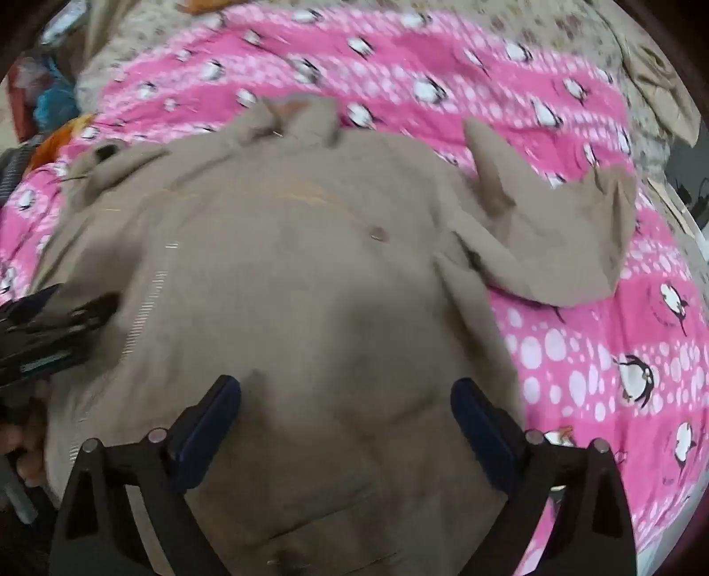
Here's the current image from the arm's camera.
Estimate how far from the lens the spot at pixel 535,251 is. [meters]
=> 0.138 meters
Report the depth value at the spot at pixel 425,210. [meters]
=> 0.206 meters
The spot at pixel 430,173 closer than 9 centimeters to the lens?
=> No
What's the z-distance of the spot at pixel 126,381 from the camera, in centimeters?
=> 11.8 centimeters
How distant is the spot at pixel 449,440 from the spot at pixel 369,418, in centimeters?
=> 4.1 centimeters
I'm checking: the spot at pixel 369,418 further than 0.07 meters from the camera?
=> Yes
